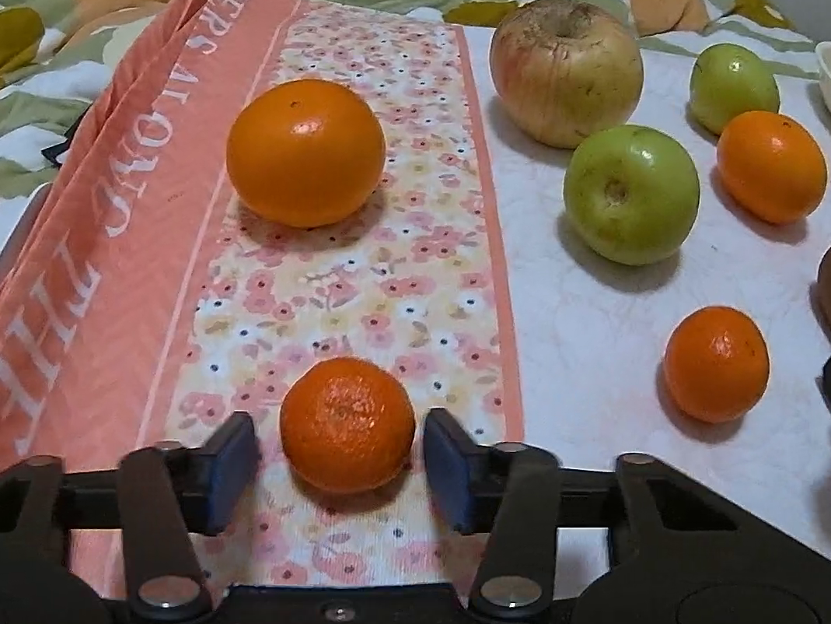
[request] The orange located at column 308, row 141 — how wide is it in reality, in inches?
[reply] I'd say 2.2 inches.
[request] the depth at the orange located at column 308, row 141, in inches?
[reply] Roughly 7.7 inches.
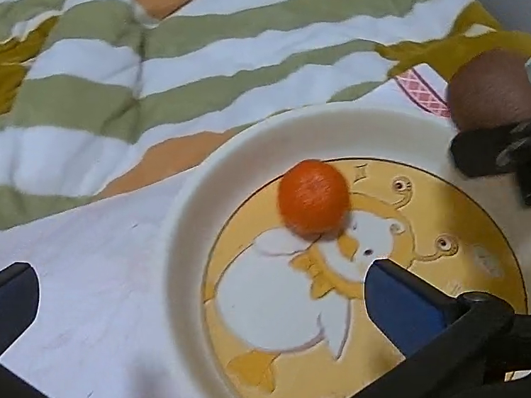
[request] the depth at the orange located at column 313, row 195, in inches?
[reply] Roughly 9.7 inches.
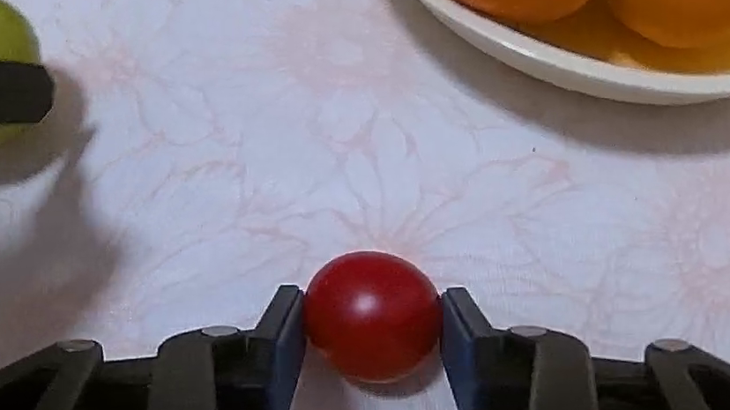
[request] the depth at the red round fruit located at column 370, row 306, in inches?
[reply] Roughly 5.2 inches.
